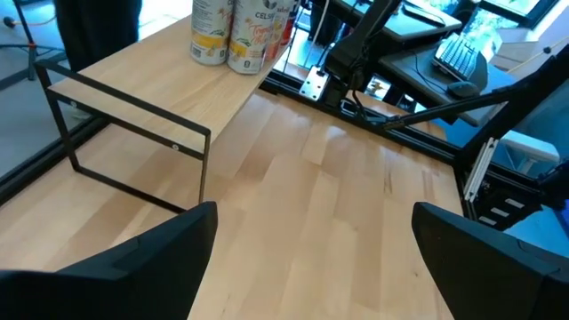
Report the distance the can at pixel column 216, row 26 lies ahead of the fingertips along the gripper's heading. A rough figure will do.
approx. 350 millimetres
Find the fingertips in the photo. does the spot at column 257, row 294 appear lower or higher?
lower
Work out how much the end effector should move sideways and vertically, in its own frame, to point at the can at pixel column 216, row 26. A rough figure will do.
left by 111 millimetres; up by 99 millimetres
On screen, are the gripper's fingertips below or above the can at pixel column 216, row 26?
below
